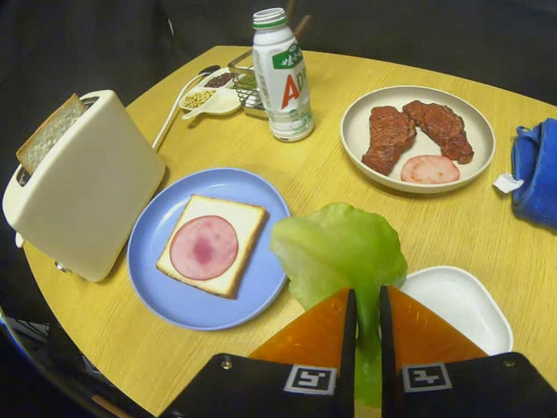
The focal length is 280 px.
(1) What's the depth to pixel (196, 33)? (Unit: centimetres)
Solution: 71.2 centimetres.
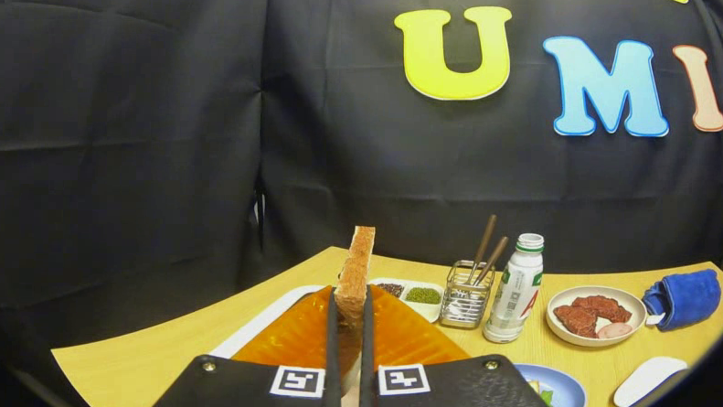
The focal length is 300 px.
(2) What's the depth to the green filling at (423, 295)? (Unit: centimetres)
Solution: 53.8 centimetres.
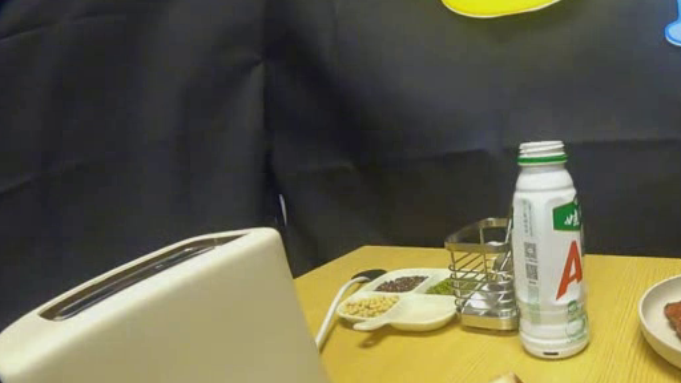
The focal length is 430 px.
(3) What's the depth to pixel (648, 43)? (Unit: centimetres)
Solution: 48.0 centimetres.
